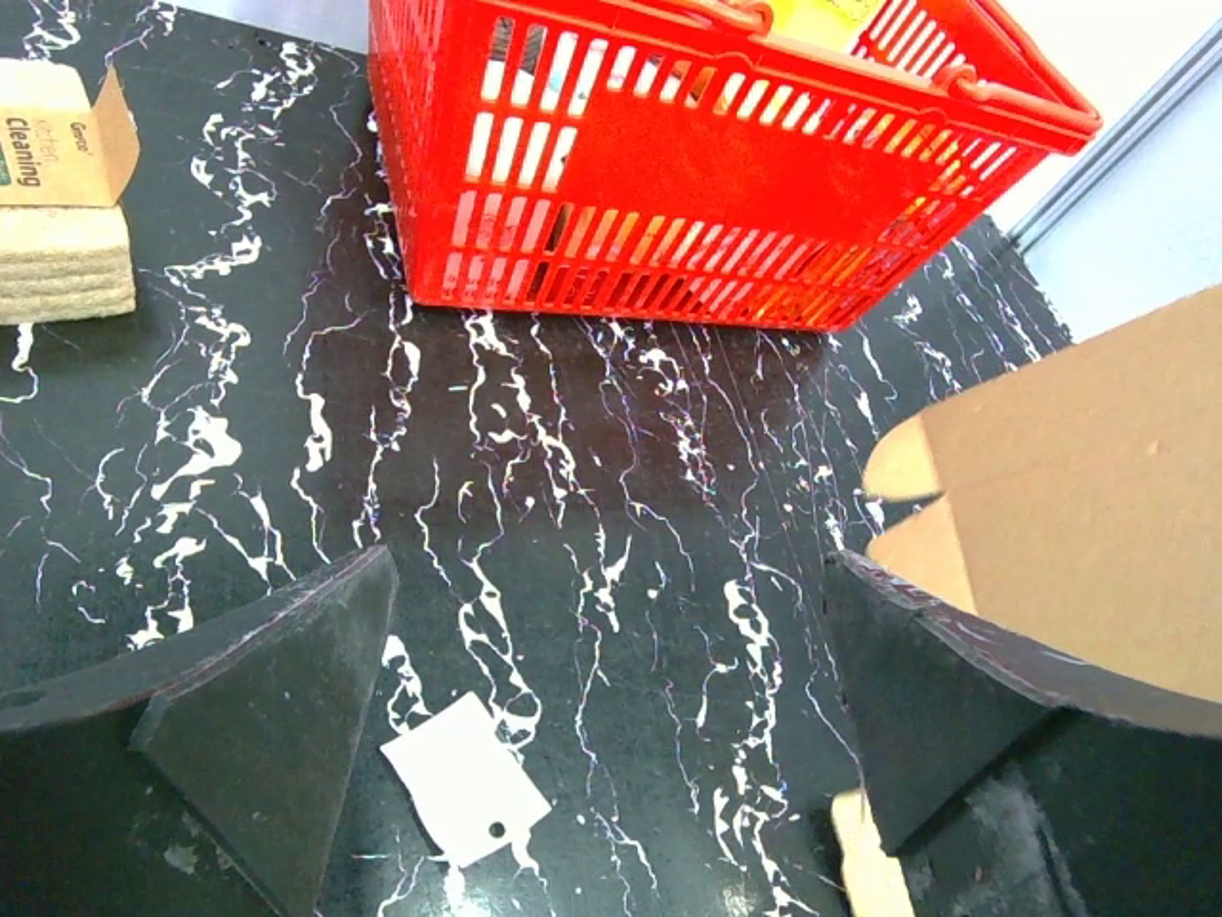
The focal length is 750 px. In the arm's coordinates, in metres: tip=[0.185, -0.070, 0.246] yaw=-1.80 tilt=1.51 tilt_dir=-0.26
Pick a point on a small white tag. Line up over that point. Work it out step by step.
Small white tag: pixel (478, 801)
Spot straight below the gripper: (414, 804)
Gap right in the picture ≈ 0.028 m
Gap up in the picture ≈ 0.003 m
Picture right, in the arm's axes = (cos(yaw), sin(yaw)) = (cos(-1.80), sin(-1.80)) = (-0.227, -0.974)
Picture up, in the arm's axes = (-sin(yaw), cos(yaw)) = (0.974, -0.227)
Move = gap right × picture right + gap up × picture up = 0.028 × (-0.227, -0.974) + 0.003 × (0.974, -0.227) = (-0.003, -0.028) m
Target = tip + move = (0.185, -0.070) + (-0.003, -0.028) = (0.182, -0.098) m
Distance to move = √((-0.003)² + (-0.028)²) = 0.028 m
Lined up already (within 0.02 m)? 0.028 ≥ 0.02, so no
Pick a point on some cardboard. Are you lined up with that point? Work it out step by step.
Cardboard: pixel (65, 157)
Spot straight below the gripper: (414, 804)
Gap right in the picture ≈ -0.239 m
Gap up in the picture ≈ 0.288 m
Picture right, in the arm's axes = (cos(yaw), sin(yaw)) = (cos(-1.80), sin(-1.80)) = (-0.227, -0.974)
Picture up, in the arm's axes = (-sin(yaw), cos(yaw)) = (0.974, -0.227)
Move = gap right × picture right + gap up × picture up = -0.239 × (-0.227, -0.974) + 0.288 × (0.974, -0.227) = (0.335, 0.167) m
Target = tip + move = (0.185, -0.070) + (0.335, 0.167) = (0.520, 0.097) m
Distance to move = √(0.335² + 0.167²) = 0.374 m
Lined up (within 0.02 m)? 0.374 ≥ 0.02, so no
